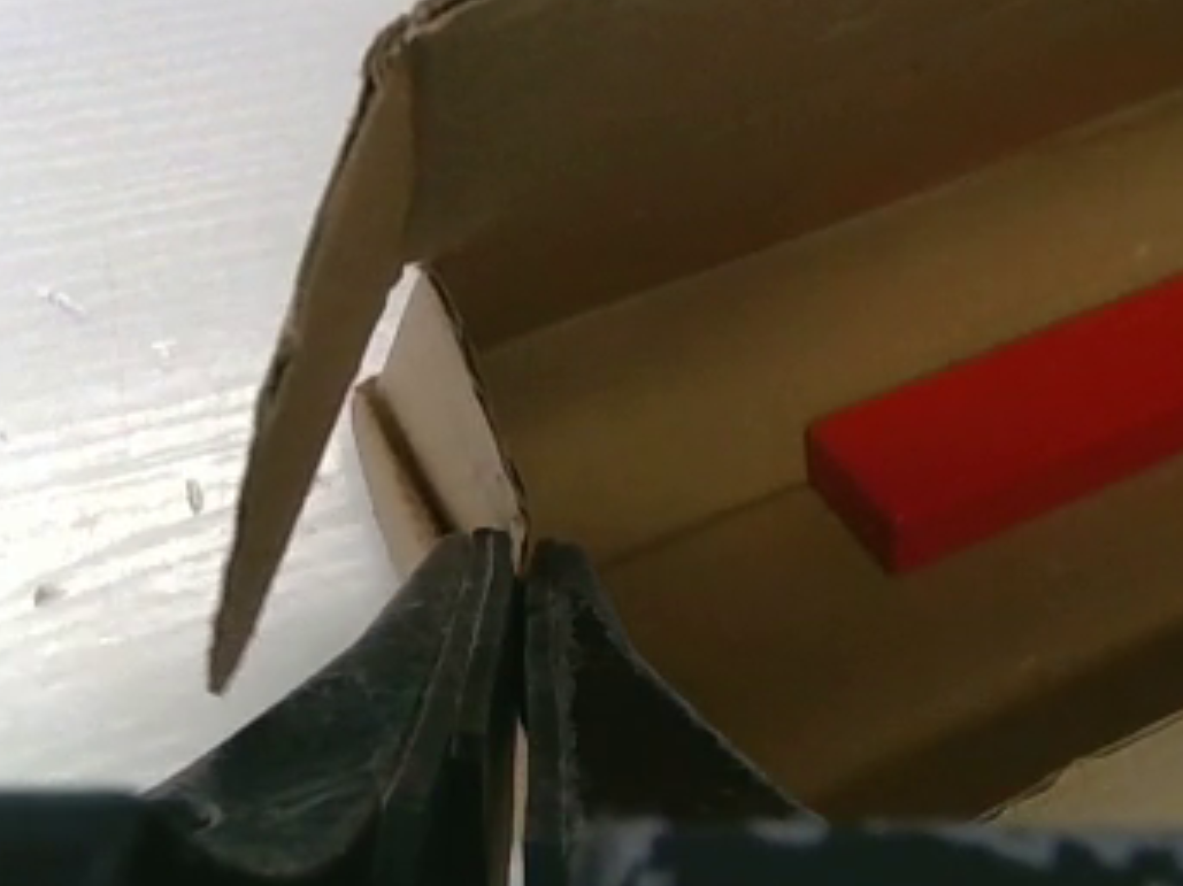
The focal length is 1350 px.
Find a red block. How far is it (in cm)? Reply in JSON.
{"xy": [1053, 418], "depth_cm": 22.9}
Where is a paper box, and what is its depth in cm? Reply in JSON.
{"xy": [967, 160], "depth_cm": 21.9}
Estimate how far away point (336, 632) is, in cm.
23.2
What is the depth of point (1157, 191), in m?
0.239
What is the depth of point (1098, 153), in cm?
23.3
